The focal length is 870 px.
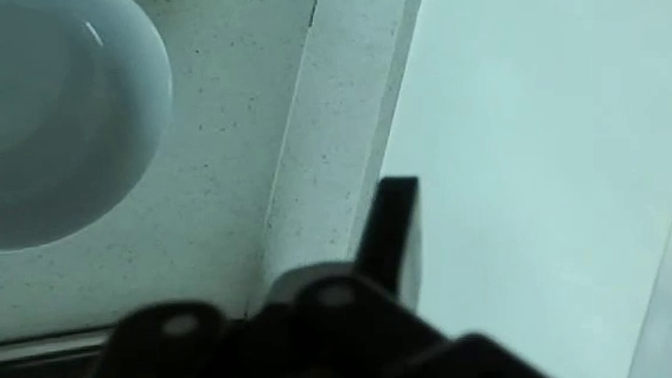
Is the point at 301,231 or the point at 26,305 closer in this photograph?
the point at 26,305

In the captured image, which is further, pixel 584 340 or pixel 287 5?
pixel 287 5

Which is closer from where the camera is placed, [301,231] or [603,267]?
[603,267]

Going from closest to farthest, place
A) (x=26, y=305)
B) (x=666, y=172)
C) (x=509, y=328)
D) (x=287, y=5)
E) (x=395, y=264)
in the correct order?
(x=395, y=264) < (x=666, y=172) < (x=509, y=328) < (x=26, y=305) < (x=287, y=5)

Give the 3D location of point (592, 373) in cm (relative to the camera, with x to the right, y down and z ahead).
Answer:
(17.5, 12.7, 58.7)

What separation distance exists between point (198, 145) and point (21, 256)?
5.94 inches

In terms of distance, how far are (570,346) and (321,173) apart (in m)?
0.27

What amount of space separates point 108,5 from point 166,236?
22.6cm

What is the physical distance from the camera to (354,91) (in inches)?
28.72

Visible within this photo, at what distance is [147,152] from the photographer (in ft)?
2.07

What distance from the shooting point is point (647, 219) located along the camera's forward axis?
1.808 feet

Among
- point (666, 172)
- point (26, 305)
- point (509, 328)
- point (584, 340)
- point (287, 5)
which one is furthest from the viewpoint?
point (287, 5)

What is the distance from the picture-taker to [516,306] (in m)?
0.63

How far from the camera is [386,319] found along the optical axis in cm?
11.1

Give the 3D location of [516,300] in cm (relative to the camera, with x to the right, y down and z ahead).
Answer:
(13.2, 8.2, 63.1)

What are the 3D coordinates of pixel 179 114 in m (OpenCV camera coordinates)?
(-0.120, -0.060, 0.711)

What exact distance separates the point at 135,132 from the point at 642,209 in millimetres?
351

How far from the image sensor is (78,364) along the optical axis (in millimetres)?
688

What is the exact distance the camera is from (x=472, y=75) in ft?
2.15

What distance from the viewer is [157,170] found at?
713 millimetres

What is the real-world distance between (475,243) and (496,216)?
28mm

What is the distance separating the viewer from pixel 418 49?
692 mm

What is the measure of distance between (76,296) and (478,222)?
0.31 meters
